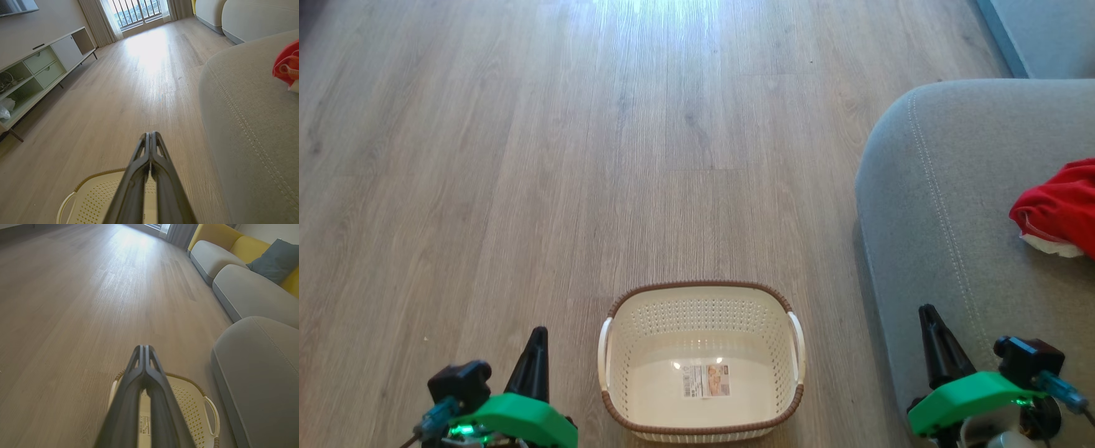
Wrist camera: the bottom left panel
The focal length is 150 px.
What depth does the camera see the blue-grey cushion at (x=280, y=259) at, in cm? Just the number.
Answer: 137.6
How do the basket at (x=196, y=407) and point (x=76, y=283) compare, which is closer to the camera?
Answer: basket at (x=196, y=407)
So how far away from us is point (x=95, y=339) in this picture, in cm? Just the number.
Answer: 69.4
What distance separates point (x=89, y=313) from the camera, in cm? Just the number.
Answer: 80.2
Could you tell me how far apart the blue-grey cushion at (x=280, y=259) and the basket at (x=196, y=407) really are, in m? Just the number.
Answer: 1.694
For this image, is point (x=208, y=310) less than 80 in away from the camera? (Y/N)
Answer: Y
